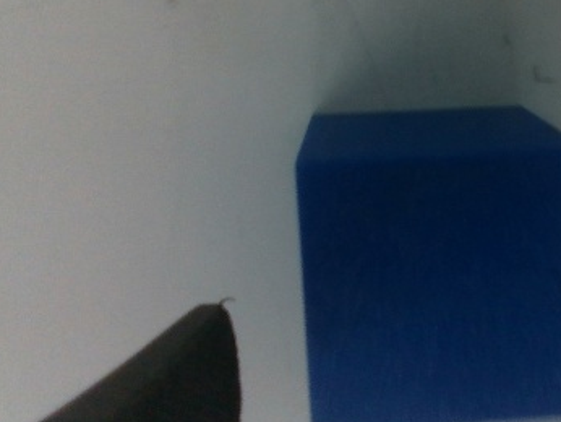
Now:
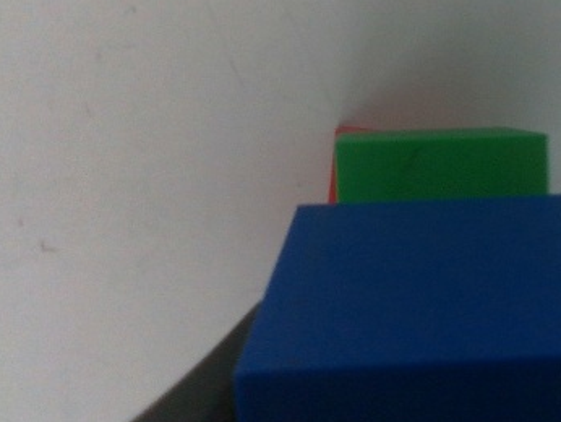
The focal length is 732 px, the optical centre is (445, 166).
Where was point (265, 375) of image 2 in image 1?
on the gripper
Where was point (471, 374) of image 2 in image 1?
moved
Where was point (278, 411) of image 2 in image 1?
on the gripper
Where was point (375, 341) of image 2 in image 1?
on the gripper
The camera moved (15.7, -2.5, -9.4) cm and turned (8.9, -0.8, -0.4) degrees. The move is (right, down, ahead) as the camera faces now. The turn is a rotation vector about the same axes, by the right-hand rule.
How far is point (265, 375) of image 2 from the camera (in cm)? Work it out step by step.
Match in image 1: it moves with the camera, so can't triangulate
Estimated depth ≈ 9.2 cm
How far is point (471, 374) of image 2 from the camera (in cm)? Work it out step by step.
Match in image 1: it moved, so can't triangulate
Estimated depth ≈ 10.2 cm
